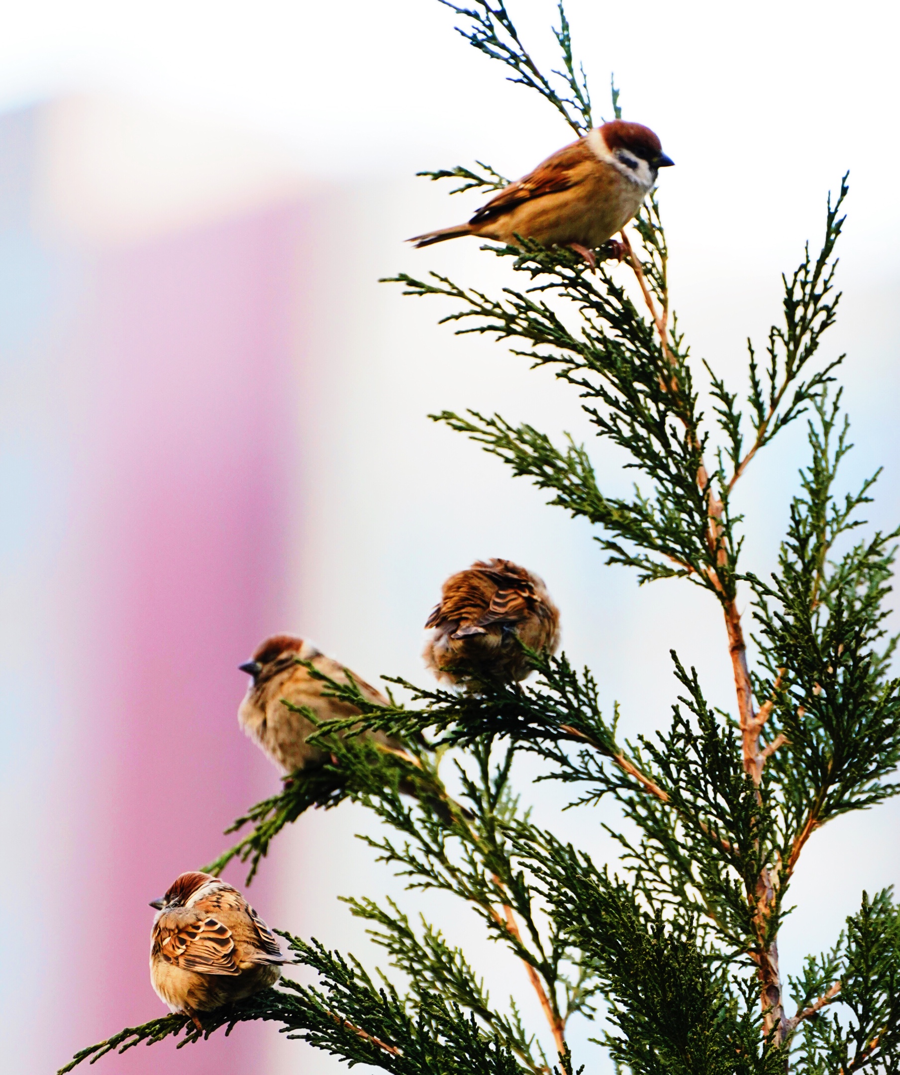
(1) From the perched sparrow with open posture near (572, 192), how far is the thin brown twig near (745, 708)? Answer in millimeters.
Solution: 267 millimeters.
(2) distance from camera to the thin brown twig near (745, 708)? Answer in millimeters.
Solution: 706 millimeters.
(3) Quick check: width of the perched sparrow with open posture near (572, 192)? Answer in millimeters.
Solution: 59 millimeters.
